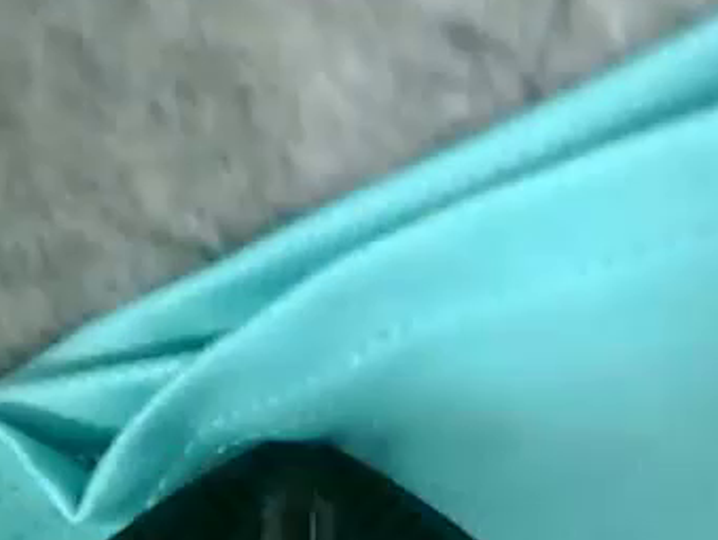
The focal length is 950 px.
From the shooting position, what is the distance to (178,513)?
0.111 metres

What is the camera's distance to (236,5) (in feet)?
0.337

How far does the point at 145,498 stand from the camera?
0.127 m

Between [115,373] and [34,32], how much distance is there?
0.137 ft

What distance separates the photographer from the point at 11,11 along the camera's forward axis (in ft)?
0.344

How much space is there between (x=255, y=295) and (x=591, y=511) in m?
0.051

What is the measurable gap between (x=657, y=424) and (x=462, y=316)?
0.090 ft

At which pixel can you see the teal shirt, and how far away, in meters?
[672,397], 0.112 meters

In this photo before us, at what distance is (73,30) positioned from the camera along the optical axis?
10.5 centimetres

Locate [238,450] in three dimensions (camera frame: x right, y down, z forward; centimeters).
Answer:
(-1.6, 2.3, 12.3)

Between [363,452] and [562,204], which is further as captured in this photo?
[363,452]

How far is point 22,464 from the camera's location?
0.409 ft

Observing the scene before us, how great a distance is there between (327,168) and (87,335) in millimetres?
39

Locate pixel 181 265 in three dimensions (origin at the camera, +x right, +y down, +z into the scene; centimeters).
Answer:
(-2.2, 0.0, 11.9)

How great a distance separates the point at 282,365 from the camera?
0.116 m

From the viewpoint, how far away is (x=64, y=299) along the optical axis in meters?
0.122

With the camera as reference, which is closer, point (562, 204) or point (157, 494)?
point (562, 204)
